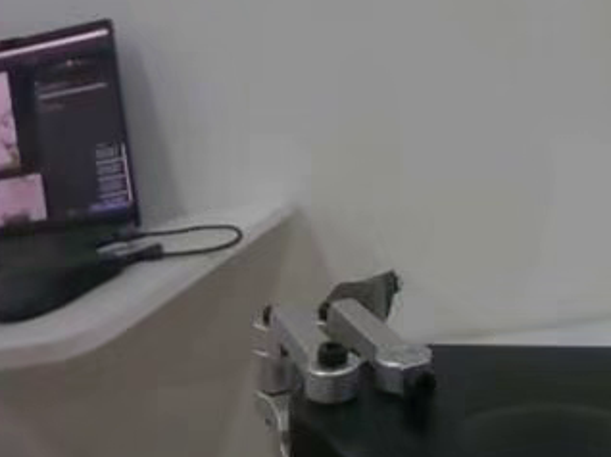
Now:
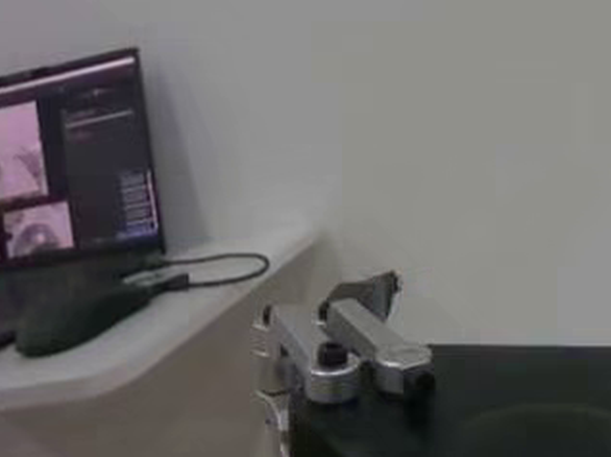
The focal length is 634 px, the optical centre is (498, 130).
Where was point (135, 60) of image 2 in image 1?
[109, 32]
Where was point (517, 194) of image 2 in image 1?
[490, 171]
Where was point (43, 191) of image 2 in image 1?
[15, 162]
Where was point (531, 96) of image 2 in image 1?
[504, 74]
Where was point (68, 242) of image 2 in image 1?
[41, 214]
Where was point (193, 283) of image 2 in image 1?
[166, 253]
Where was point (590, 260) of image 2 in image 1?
[560, 235]
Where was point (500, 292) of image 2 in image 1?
[472, 266]
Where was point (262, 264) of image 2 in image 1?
[235, 235]
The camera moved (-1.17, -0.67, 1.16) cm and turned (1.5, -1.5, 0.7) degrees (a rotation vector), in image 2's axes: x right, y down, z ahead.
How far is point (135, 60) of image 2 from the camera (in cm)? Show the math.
In image 1: (109, 32)
Lens distortion: small
Corrected for the turn = (109, 32) rotated by (-1.5, 1.5, -0.7) degrees = (132, 55)
Shift in y = 55 - 60 = -5 px, too small to triangulate
Estimated depth ≈ 72.5 cm
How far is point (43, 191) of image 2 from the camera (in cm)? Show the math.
In image 1: (15, 162)
Lens distortion: too large to triangulate
Estimated depth ≈ 74.7 cm
